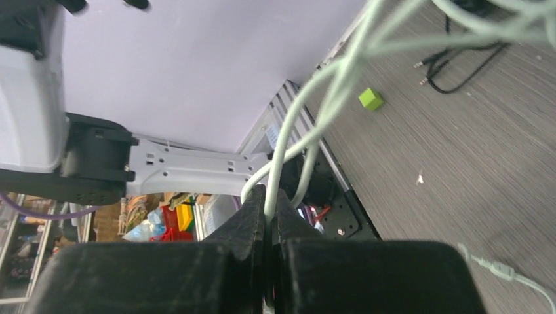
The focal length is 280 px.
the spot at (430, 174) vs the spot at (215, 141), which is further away The spot at (215, 141)
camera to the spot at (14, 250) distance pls Roughly 2671mm
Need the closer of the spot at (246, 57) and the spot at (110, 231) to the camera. The spot at (246, 57)
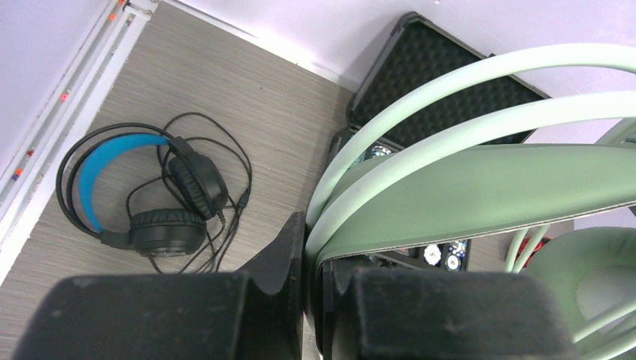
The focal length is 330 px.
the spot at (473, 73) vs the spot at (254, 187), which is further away The spot at (254, 187)
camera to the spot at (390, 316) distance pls Roughly 34mm
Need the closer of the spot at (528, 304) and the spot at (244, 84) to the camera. The spot at (528, 304)
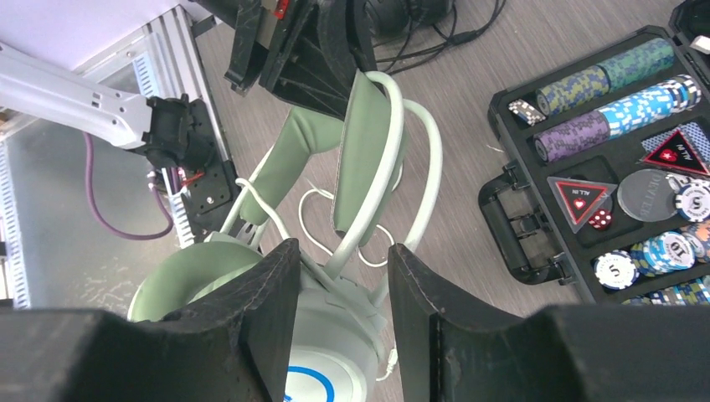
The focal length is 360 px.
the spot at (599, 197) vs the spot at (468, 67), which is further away The spot at (468, 67)
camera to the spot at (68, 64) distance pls Roughly 722mm
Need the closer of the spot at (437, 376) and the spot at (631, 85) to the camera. The spot at (437, 376)
